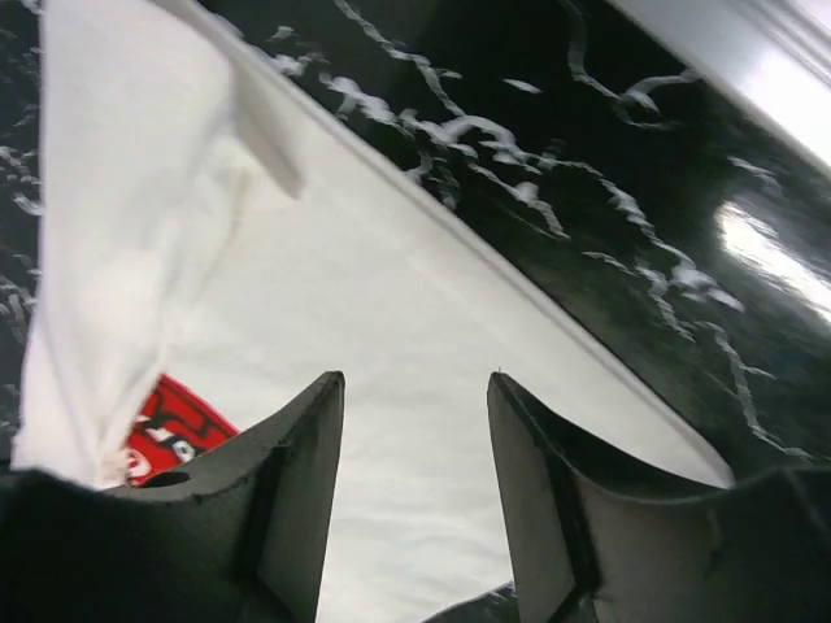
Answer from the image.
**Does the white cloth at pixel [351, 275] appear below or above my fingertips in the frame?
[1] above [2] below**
1

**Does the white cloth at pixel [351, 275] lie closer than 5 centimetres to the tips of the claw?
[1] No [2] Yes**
1

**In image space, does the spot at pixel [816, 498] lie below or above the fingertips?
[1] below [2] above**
1

